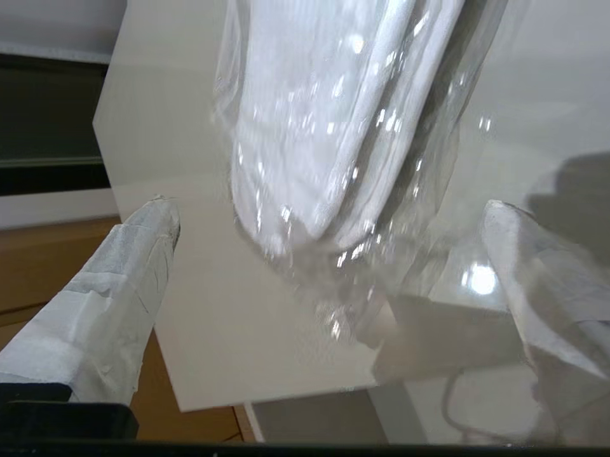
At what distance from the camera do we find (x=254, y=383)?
300mm

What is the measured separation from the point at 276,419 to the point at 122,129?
1.087 ft

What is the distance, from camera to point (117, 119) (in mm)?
412

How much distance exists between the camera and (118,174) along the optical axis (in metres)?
0.434

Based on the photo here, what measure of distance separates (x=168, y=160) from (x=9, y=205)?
1.579 ft

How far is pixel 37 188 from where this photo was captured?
0.672 meters

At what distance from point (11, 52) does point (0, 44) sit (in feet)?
0.043

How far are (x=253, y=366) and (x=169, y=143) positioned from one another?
191 millimetres

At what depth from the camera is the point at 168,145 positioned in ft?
1.129

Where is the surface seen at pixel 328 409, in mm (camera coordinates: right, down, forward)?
(25, 201, 457)

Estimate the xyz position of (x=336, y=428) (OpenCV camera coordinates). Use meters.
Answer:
(0.034, 0.220, 0.452)

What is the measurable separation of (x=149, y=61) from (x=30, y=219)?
0.501 m

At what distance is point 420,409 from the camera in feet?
1.462

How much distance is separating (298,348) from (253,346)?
0.047 meters

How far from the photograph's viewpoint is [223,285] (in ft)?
1.011

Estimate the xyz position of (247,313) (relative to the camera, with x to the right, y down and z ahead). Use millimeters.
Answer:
(-41, 60, 290)

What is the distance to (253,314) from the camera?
28.5 cm

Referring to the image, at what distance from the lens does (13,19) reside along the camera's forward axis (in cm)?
36.0
